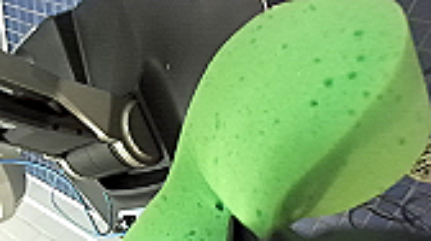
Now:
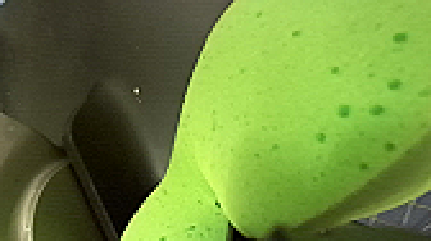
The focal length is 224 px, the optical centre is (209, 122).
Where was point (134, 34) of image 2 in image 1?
[167, 36]
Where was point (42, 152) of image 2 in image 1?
[127, 96]
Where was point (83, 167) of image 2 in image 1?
[144, 104]
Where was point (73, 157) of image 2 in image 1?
[140, 99]
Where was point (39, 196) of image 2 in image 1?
[128, 114]
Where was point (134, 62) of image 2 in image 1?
[167, 51]
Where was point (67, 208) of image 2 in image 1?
[138, 121]
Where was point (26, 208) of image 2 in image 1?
[124, 118]
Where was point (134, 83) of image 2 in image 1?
[167, 63]
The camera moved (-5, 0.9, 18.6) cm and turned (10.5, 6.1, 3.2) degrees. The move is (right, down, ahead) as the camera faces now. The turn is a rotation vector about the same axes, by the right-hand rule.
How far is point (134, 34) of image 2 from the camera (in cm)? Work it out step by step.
Match in image 1: (167, 36)
Lens distortion: small
Without the rotation = (167, 36) rotated by (-10.5, -6.1, -3.2) degrees = (141, 82)
Disparity in y = 82 − 34 = 48 px
Pixels from centre = 82 − 122 = -40 px
Depth = (focal length × move down − pixels from centre × move ahead) / disparity = (224 × 0.9 − (-40) × 18.6) / 48 = (201.6 − (-744)) / 48 = 945.6 / 48 = 19.7 cm
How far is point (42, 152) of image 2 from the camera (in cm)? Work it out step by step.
Match in image 1: (127, 96)
Lens distortion: small
Without the rotation = (127, 96) rotated by (-10.5, -6.1, -3.2) degrees = (99, 142)
Disparity in x = 99 − 42 = 57 px
Pixels from centre = 99 − 209 = -110 px
Depth = (focal length × move right − pixels from centre × move ahead) / disparity = (224 × (-5) − (-110) × 18.6) / 57 = (-1120 − (-2046)) / 57 = 926 / 57 = 16.2 cm
